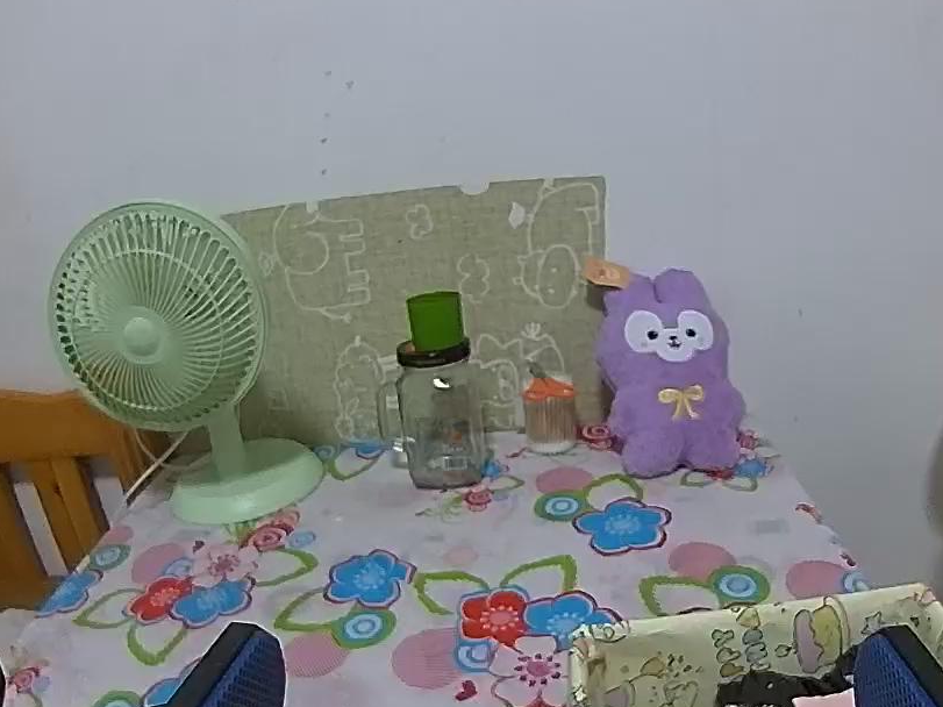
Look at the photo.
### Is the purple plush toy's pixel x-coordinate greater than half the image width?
yes

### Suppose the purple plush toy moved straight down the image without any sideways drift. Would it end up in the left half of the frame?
no

